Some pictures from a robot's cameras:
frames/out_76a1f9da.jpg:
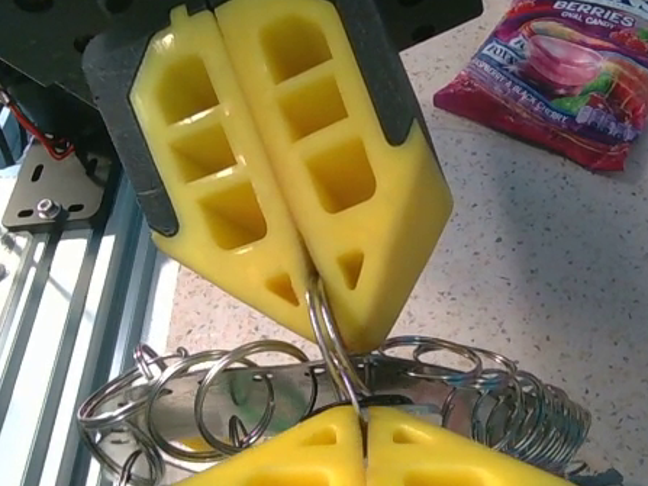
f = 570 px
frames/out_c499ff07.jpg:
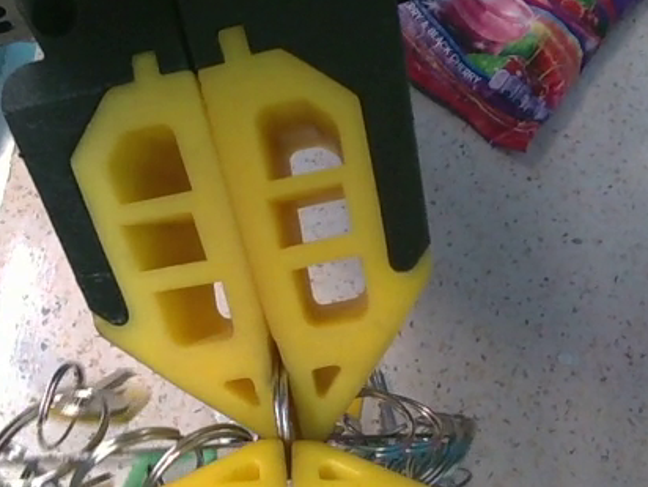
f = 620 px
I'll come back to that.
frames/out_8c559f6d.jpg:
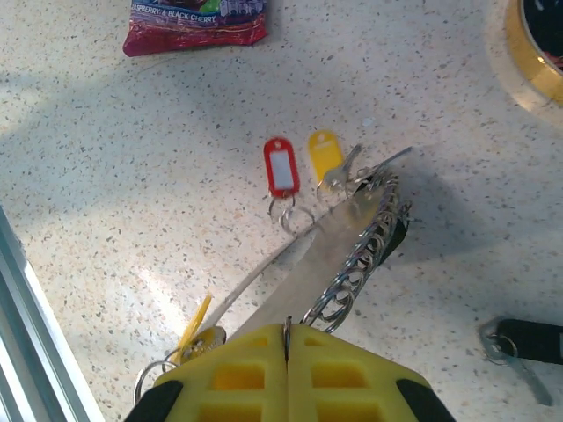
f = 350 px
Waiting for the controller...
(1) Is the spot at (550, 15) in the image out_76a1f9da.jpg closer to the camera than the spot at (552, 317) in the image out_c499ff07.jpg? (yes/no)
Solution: no
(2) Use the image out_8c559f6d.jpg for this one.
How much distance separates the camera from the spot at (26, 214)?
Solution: 0.289m
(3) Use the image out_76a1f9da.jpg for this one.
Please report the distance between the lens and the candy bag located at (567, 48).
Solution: 0.354m
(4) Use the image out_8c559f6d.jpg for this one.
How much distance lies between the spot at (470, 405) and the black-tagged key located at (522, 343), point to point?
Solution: 0.049m
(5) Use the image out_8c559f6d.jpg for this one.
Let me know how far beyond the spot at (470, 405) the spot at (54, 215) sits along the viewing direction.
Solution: 0.079m
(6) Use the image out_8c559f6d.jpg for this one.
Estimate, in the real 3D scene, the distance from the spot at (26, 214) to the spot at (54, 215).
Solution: 0.027m
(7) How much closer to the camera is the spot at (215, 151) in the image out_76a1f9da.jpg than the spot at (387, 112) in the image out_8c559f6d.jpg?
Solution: 0.152m
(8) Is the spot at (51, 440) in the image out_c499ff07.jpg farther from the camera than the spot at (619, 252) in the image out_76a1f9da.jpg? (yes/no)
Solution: no
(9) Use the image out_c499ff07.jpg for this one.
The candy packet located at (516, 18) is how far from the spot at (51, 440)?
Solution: 0.319m
